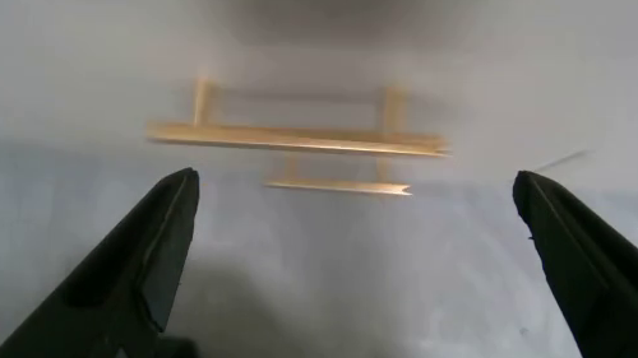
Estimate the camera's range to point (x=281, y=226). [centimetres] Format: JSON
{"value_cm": 60}
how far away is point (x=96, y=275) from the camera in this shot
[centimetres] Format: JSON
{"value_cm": 8}
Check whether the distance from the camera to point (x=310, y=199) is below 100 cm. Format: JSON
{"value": true}
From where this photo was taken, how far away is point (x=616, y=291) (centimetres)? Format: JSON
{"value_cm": 8}
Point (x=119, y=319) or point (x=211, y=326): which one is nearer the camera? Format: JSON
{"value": "point (x=119, y=319)"}
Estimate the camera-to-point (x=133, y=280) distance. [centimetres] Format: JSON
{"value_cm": 9}
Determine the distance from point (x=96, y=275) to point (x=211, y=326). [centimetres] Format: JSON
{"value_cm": 56}
